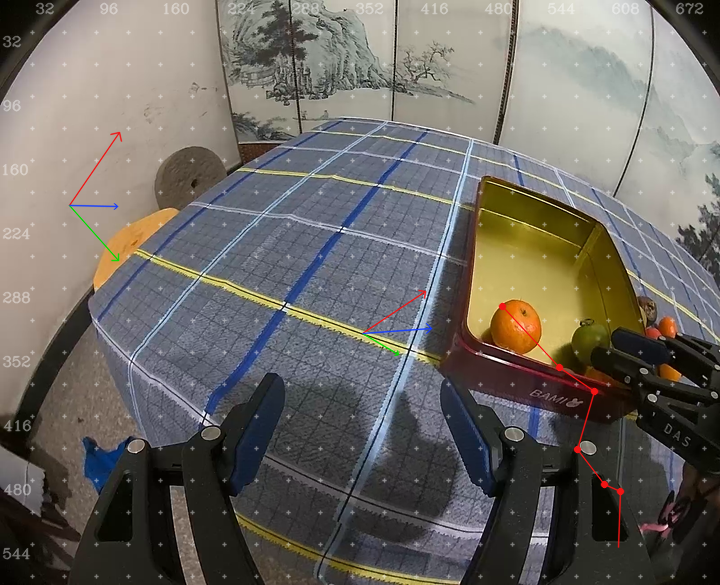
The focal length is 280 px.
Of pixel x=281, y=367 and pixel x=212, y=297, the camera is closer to pixel x=281, y=367.
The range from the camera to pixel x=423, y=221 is twenty-nine centimetres.
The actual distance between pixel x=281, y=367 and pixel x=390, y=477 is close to ten centimetres.
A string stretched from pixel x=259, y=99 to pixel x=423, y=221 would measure one hundred forty-four centimetres.
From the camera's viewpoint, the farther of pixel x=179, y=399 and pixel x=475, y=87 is pixel x=475, y=87.
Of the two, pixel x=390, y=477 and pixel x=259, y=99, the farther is pixel x=259, y=99.
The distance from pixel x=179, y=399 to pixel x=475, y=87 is one hundred eight centimetres.
